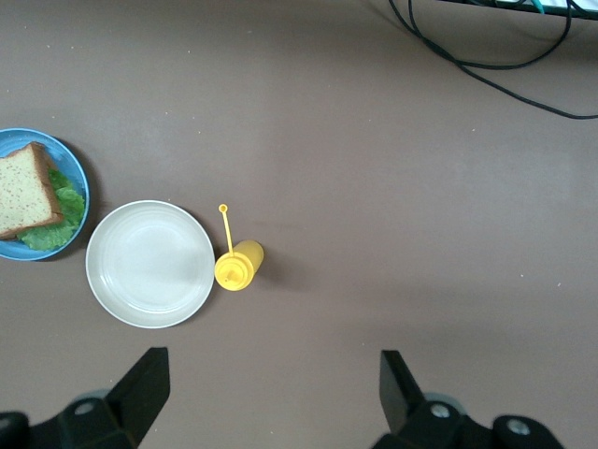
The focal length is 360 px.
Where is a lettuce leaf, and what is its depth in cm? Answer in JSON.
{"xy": [49, 238], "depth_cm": 54.2}
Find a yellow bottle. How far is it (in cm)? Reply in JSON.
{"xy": [235, 268], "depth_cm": 43.1}
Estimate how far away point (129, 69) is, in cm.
55.3
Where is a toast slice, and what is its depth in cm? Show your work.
Position in the image: (30, 205)
Opposite edges: (19, 150), (31, 227)
Size in the image = √((31 − 19)² + (227 − 150)²) = 78 px
Physical size ≈ 11.6 cm
Distance from the camera = focal length × physical size / size in the image = 360 × 11.6 / 78 = 53.5 cm
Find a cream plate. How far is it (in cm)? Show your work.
Position in the image: (150, 252)
Opposite edges: (150, 200), (150, 327)
Size in the image = 327 − 200 = 127 px
Physical size ≈ 19.8 cm
Distance from the camera = focal length × physical size / size in the image = 360 × 19.8 / 127 = 56.1 cm
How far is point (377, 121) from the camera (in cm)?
56.5
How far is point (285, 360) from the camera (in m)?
0.591
